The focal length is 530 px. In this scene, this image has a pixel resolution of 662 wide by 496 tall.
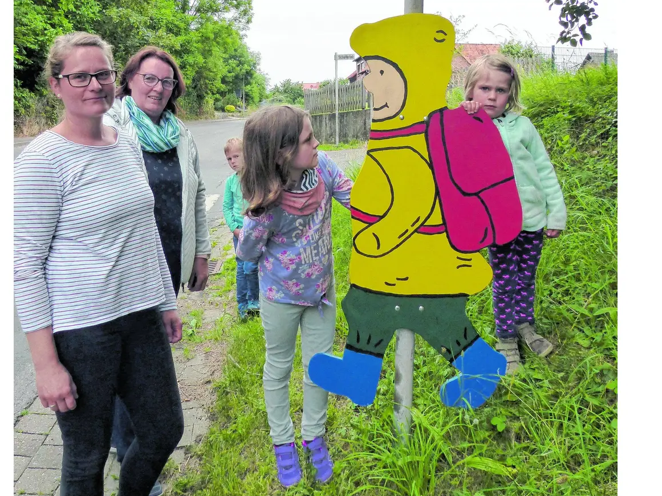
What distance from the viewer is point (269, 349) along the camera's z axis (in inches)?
82.7

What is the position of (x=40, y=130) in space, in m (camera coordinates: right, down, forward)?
(-7.43, -3.01, 13.42)

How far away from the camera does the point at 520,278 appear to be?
8.09ft

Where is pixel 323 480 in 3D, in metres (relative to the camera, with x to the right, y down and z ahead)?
(-0.03, 0.95, 2.16)

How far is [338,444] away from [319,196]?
115 centimetres

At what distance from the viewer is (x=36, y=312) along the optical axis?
1.40m

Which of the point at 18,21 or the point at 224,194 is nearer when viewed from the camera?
the point at 224,194

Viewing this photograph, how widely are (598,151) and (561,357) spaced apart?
181cm

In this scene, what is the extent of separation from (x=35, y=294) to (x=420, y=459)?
146cm

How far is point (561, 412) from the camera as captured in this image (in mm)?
2202

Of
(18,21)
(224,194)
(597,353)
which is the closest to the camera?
(597,353)

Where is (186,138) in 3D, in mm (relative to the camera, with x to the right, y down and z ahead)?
(-597, -456, 2188)

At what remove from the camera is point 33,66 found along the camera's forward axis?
15.7m

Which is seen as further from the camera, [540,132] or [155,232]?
[540,132]

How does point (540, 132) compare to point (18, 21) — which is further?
point (18, 21)

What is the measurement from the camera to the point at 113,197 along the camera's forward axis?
1489 millimetres

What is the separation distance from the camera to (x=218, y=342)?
12.4ft

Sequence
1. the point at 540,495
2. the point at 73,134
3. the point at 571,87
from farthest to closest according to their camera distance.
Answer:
the point at 571,87 > the point at 540,495 > the point at 73,134

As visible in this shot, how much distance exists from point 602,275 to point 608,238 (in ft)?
0.77

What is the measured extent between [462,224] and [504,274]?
61cm

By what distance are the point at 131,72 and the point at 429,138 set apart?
3.83ft

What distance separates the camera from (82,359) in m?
1.48

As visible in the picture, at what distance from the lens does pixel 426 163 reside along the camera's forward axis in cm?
194
